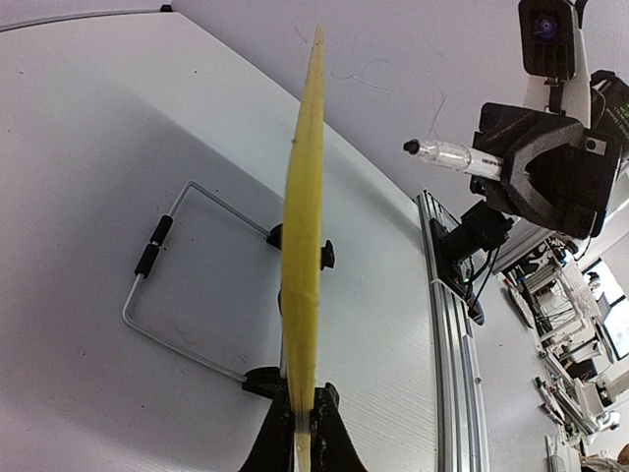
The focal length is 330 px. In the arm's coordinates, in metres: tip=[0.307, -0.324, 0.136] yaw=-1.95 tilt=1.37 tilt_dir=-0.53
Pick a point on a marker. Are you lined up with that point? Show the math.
Marker: pixel (466, 159)
Going straight down, the gripper lands at: (178, 452)
Offset right in the picture ≈ 0.016 m
Offset up in the picture ≈ 0.057 m
Picture right, in the arm's axes = (cos(yaw), sin(yaw)) = (cos(-1.95), sin(-1.95)) = (-0.370, -0.929)
Picture up, in the arm's axes = (-sin(yaw), cos(yaw)) = (0.929, -0.370)
Move = offset right × picture right + offset up × picture up = 0.016 × (-0.370, -0.929) + 0.057 × (0.929, -0.370) = (0.047, -0.036) m
New position = tip + move = (0.307, -0.324) + (0.047, -0.036) = (0.354, -0.360) m
Distance to move = √(0.047² + (-0.036)²) = 0.059 m
Lined up (within 0.02 m)? 0.059 ≥ 0.02, so no
